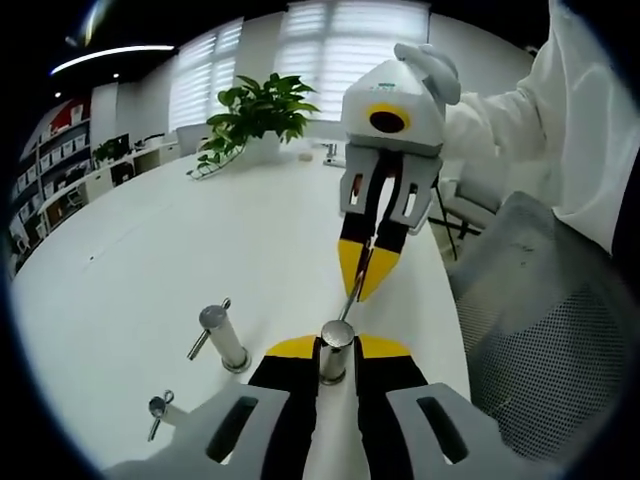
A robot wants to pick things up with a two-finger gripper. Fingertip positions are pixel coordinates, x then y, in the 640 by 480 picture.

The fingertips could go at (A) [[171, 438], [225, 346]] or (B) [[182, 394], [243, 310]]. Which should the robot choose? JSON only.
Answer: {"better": "B", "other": "finger_hits_object"}

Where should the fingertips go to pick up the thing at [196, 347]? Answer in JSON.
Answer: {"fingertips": [[187, 336], [267, 352]]}

